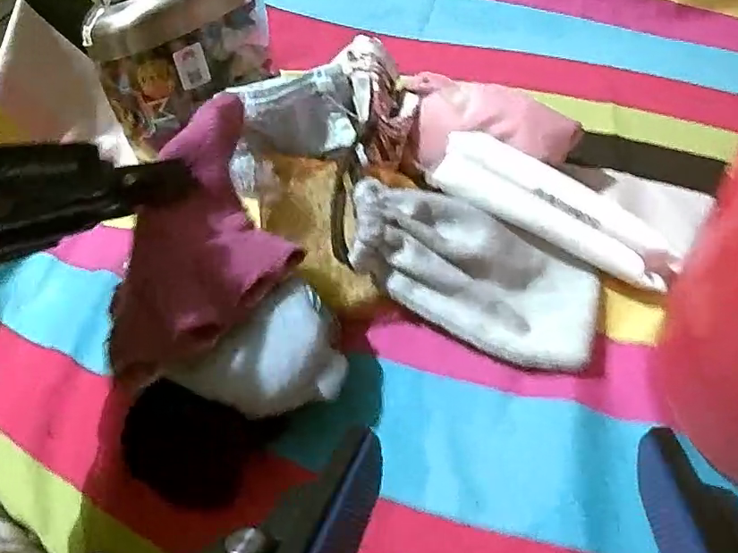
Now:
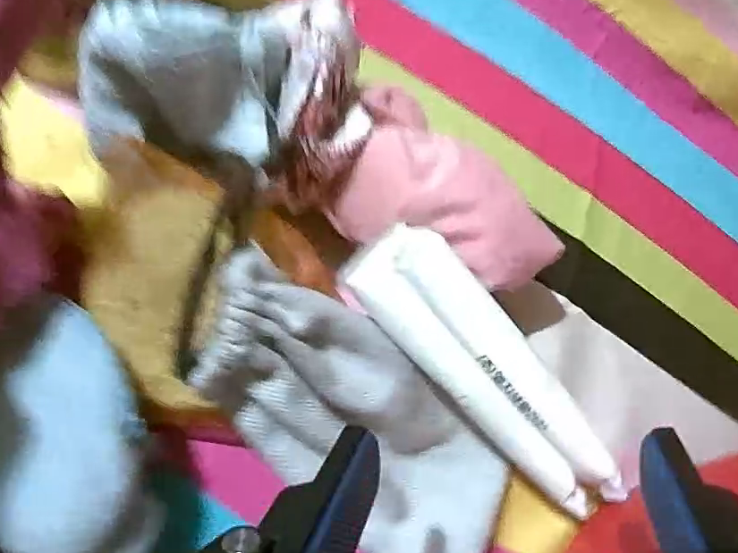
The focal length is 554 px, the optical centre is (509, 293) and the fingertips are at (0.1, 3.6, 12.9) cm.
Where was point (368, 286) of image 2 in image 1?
[448, 177]
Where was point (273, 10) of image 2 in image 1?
[327, 60]
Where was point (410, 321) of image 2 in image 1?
[484, 191]
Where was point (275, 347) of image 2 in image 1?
[398, 225]
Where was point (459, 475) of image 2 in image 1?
[562, 295]
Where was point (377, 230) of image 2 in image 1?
[444, 149]
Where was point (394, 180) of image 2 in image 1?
[445, 120]
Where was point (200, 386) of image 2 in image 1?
[356, 263]
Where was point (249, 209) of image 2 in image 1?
[357, 164]
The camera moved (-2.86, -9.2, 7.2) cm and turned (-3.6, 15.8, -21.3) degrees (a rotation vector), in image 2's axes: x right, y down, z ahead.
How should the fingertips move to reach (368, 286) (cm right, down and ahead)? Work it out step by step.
Match in image 1: (448, 177)
Lens distortion: small
With the camera's turn undone = (448, 177) rotated by (3.6, -15.8, 21.3) degrees = (344, 88)
Parallax in y = 88 - 286 = -198 px
Pixels from centre = 88 - 293 = -205 px
Depth = (focal length × move down - pixels from centre × move ahead) / parallax = (554 × (-9.2) - (-205) × 7.2) / (-198) = (-5096.8 - (-1476)) / (-198) = -3620.8 / (-198) = 18.3 cm
Right of the camera ≈ -4.8 cm
Down from the camera ≈ -0.3 cm
Offset = (right, down, depth) - fingertips = (-4.8, -0.3, 18.3) - (0.1, 3.6, 12.9) = (-4.9, -3.9, 5.4) cm
Is that point where the fingertips would close? no
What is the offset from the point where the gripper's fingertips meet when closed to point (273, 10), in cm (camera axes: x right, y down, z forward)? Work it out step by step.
Match in image 1: (327, 60)
Lens distortion: large, but it has little effect on this depth
With the camera's turn undone = (327, 60) rotated by (3.6, -15.8, 21.3) degrees = (257, -102)
Parallax in y = -102 - 10 = -112 px
Pixels from centre = -102 - 293 = -395 px
Depth = (focal length × move down - pixels from centre × move ahead) / parallax = (554 × (-9.2) - (-395) × 7.2) / (-112) = (-5096.8 - (-2844)) / (-112) = -2252.8 / (-112) = 20.1 cm
Right of the camera ≈ -10.2 cm
Down from the camera ≈ -12.3 cm
Offset = (right, down, depth) - fingertips = (-10.2, -12.3, 20.1) - (0.1, 3.6, 12.9) = (-10.3, -15.9, 7.2) cm
Is that point where the fingertips would close? no
